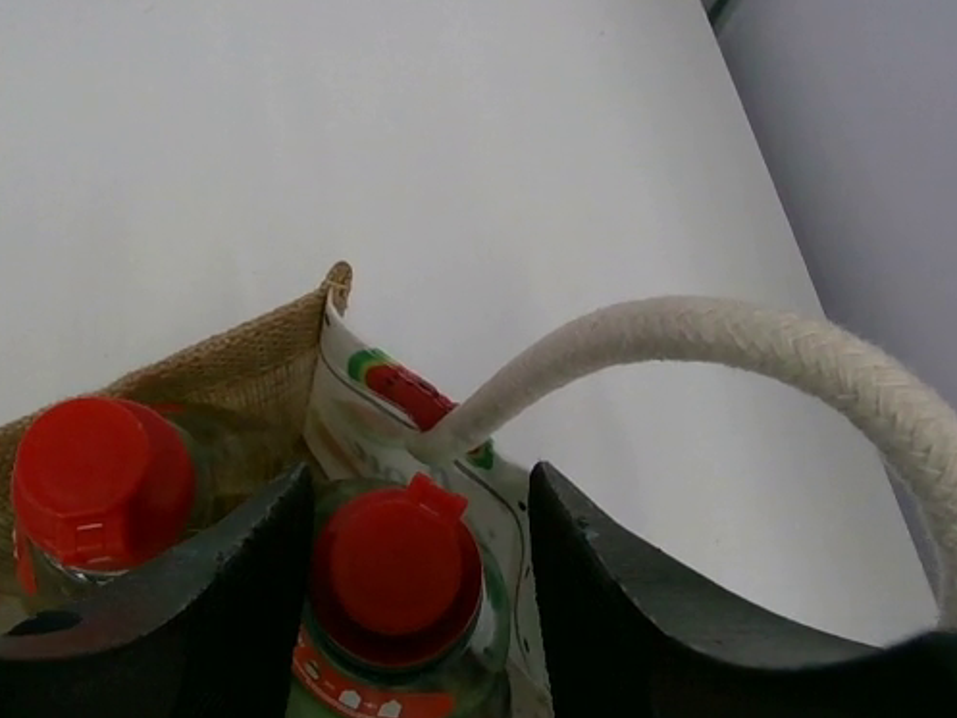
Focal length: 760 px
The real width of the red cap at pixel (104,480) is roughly 1.2 inches.
